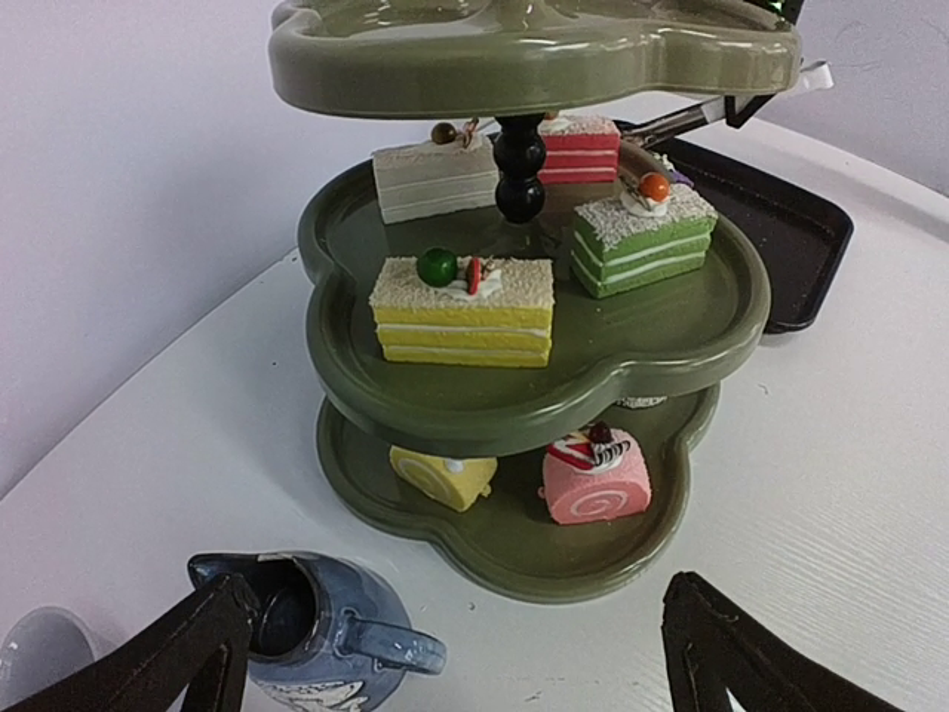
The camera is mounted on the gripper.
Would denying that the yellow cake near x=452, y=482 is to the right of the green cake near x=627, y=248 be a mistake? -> no
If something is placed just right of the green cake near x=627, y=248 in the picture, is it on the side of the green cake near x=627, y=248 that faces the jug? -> no
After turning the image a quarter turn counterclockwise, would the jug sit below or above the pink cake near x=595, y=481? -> below
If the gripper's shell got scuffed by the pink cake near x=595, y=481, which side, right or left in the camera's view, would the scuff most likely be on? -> right
